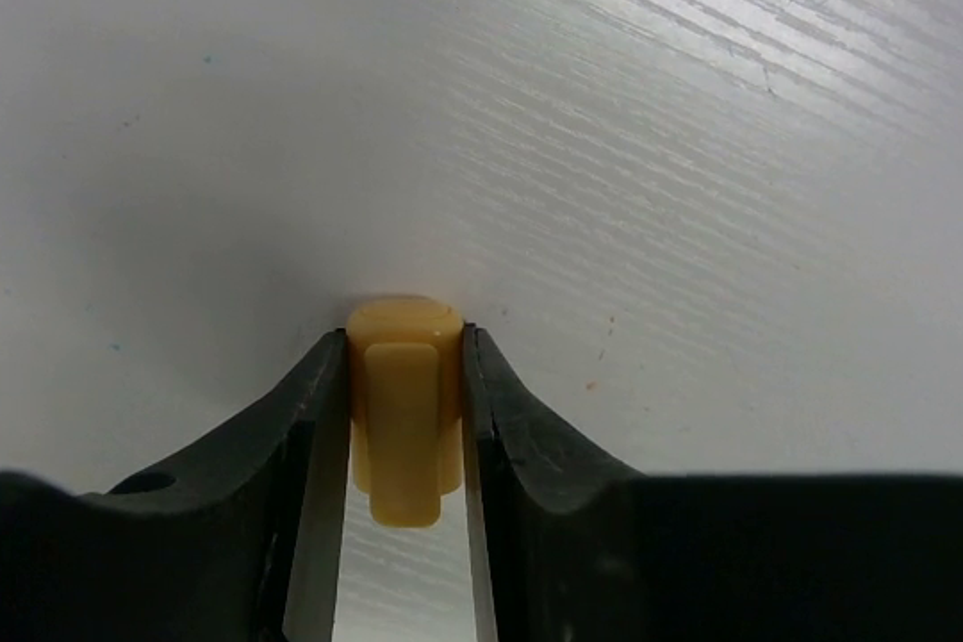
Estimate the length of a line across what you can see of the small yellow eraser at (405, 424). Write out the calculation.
Physical size ≈ 4.7 cm
Opposite edges: (405, 298), (405, 526)
Size in pixels = 526 - 298 = 228 px
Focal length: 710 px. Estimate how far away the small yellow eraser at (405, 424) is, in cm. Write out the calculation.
Depth = focal length · physical size / size in pixels = 710 · 4.7 / 228 = 14.6 cm
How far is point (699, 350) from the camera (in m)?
0.155
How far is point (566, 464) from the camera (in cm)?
7.9
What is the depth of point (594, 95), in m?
0.140
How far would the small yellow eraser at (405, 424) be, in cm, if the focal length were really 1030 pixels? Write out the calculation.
Depth = focal length · physical size / size in pixels = 1030 · 4.7 / 228 = 21.2 cm
